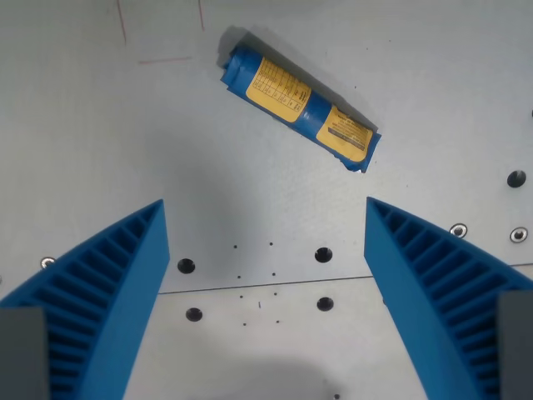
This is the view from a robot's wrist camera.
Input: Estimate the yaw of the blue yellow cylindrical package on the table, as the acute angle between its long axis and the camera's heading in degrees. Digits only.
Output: 55
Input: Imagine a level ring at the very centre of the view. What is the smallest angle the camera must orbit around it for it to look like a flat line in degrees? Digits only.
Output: 67
